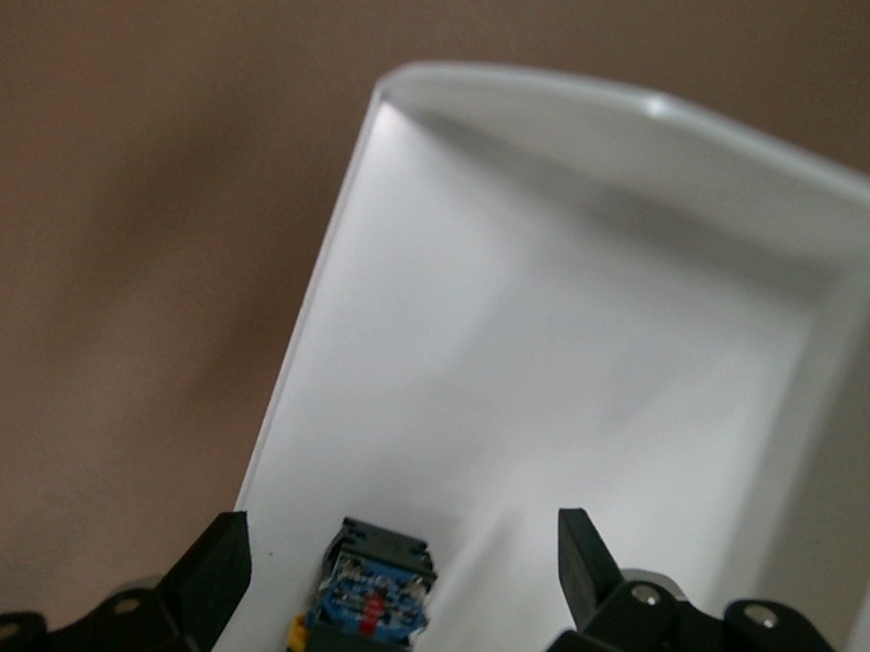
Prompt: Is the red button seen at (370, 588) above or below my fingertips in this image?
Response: below

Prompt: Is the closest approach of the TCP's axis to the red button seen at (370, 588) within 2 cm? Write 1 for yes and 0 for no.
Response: 0

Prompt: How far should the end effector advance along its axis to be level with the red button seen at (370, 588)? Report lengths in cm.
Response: 1.2 cm

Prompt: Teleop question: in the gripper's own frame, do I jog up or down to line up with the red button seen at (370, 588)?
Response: down

